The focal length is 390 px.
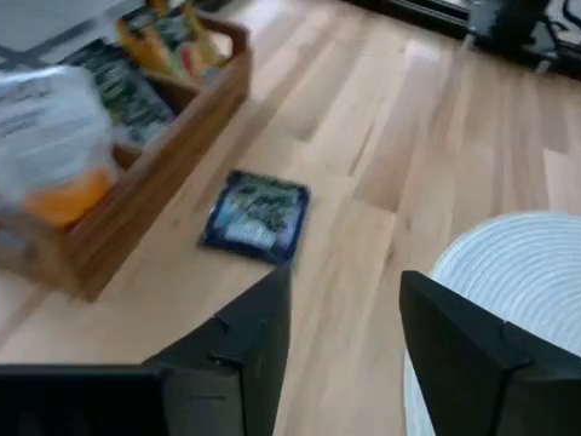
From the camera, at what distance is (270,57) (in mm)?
434

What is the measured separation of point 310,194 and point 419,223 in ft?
0.292

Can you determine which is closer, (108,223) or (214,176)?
(108,223)

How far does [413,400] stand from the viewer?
214 millimetres

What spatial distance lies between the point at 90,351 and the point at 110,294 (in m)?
0.034

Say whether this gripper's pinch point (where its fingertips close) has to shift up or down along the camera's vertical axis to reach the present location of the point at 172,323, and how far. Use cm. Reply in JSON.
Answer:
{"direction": "down", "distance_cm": 4.0}

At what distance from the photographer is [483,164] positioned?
0.364m

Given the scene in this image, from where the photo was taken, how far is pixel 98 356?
0.697 ft

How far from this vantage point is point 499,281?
275mm

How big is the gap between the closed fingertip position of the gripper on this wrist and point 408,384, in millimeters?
143

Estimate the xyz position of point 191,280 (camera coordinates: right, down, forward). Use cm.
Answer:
(-6.1, 3.9, 24.8)

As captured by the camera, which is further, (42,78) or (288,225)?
(288,225)

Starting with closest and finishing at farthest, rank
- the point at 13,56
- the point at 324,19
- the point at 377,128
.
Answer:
the point at 377,128 → the point at 324,19 → the point at 13,56

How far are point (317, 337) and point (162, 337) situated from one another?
0.289ft

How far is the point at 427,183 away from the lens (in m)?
0.335

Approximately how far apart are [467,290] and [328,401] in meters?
0.128

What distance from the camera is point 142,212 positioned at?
252 mm

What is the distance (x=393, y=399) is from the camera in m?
0.214

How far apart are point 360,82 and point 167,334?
0.329 meters

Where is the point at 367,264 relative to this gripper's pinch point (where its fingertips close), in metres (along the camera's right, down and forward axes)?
(0.036, 0.013, 0.163)

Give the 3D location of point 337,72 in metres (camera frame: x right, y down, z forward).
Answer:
(0.052, -0.163, 0.435)

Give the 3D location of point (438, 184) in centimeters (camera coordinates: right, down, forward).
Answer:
(13.1, -2.9, 33.7)

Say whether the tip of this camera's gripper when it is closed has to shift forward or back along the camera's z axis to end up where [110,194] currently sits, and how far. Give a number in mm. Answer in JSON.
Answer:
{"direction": "forward", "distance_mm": 114}

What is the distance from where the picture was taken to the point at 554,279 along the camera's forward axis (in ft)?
0.925

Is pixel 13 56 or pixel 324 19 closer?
pixel 324 19

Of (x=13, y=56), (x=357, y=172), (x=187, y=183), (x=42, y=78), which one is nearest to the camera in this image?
(x=42, y=78)

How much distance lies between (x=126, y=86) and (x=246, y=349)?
26.2cm
